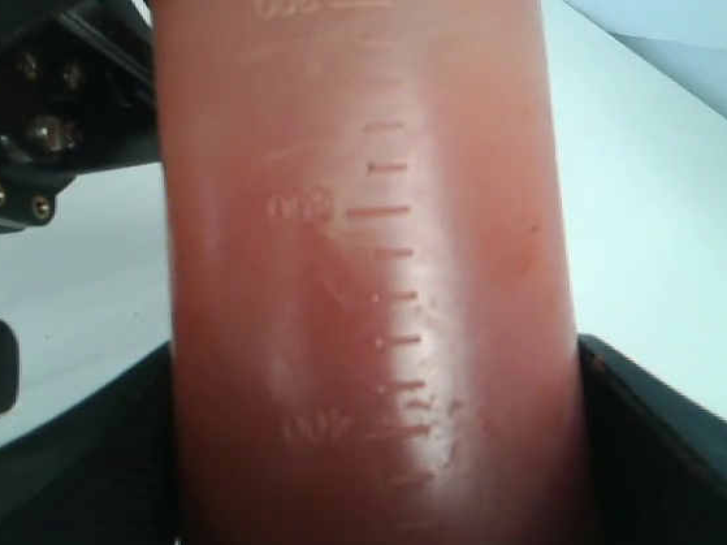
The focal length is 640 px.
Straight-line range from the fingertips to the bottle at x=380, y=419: 0.045 m.
